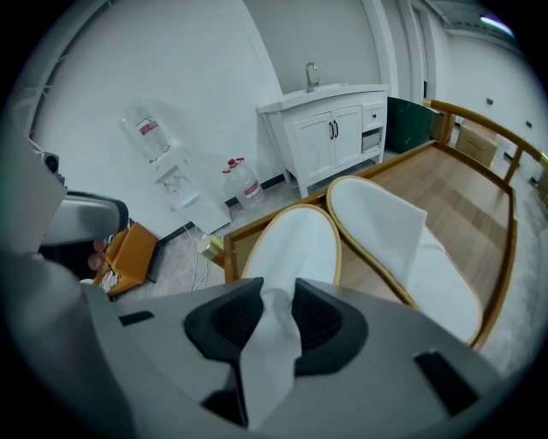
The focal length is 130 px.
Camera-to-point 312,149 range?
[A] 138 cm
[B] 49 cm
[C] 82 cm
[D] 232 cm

C

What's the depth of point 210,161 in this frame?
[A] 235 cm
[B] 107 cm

B

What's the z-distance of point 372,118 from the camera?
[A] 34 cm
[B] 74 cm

B

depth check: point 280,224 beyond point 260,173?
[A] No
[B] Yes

A

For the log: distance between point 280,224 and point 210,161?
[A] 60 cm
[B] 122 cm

B

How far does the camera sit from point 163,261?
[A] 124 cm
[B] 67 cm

A

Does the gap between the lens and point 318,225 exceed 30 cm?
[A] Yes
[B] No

B

